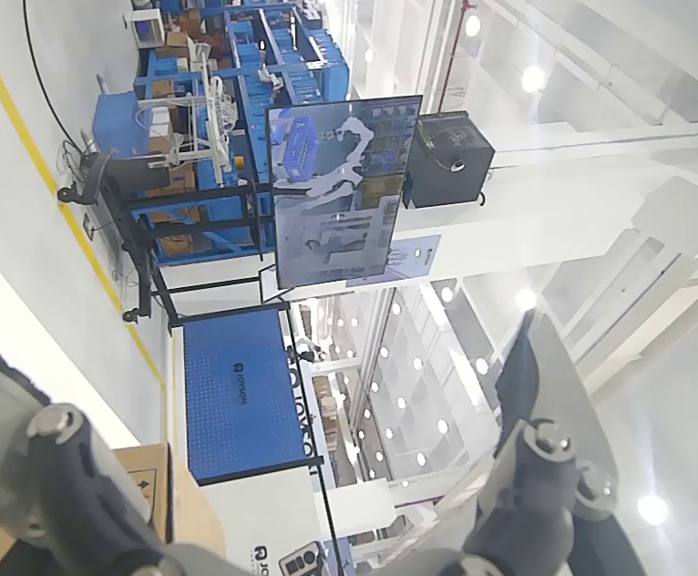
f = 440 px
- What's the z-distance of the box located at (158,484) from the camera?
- 0.32 meters.
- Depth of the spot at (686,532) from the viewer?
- 4.73 meters.
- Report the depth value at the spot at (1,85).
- 1.56 meters.
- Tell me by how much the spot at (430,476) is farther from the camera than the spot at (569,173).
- 2.38 meters.
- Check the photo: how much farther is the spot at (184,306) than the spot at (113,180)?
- 1.55 meters.
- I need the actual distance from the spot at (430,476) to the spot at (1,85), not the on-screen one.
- 6.57 meters.
